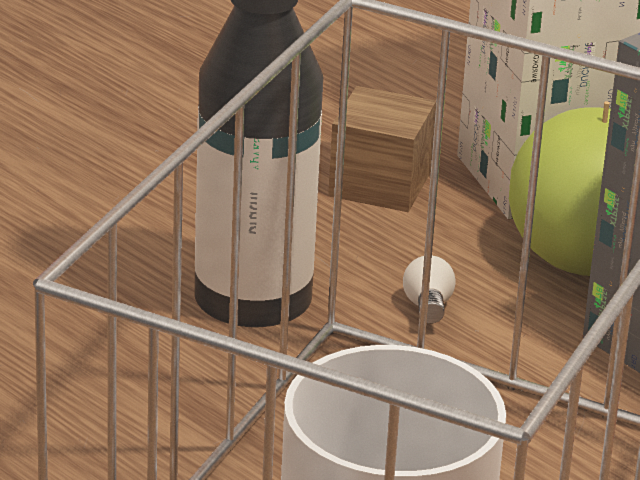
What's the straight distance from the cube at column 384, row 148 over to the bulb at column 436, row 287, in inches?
4.1 inches or so.
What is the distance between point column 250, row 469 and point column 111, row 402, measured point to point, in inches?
Straight line: 5.2 inches.
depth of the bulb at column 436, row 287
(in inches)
45.3 inches from the camera.
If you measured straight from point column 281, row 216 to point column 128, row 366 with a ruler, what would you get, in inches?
Looks like 3.8 inches.
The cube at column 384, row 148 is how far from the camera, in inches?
48.3 inches, roughly.
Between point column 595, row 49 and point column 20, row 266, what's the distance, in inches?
Around 11.7 inches.
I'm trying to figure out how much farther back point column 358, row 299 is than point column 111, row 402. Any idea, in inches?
Around 9.1 inches, I think.
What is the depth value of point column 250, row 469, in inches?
I'd estimate 41.7 inches.
